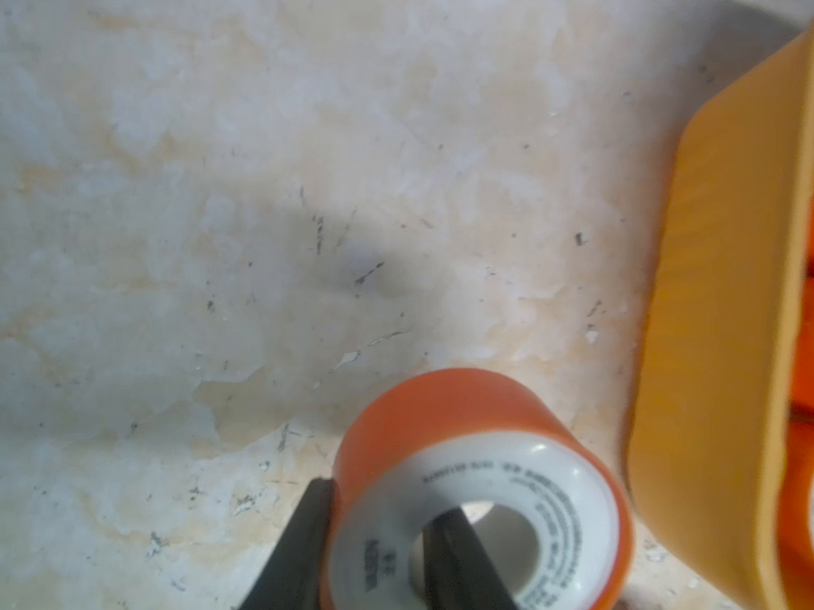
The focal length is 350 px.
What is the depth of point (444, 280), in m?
0.166
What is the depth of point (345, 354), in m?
0.157
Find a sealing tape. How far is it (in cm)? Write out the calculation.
Pixel: (457, 440)
Edge pixels: (336, 489), (621, 489)
Size in pixels = 621 − 336 = 285 px
Actual size ≈ 6.2 cm
Distance from the camera = focal length × actual size / size in pixels = 350 × 6.2 / 285 = 7.6 cm
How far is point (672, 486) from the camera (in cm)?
13.8
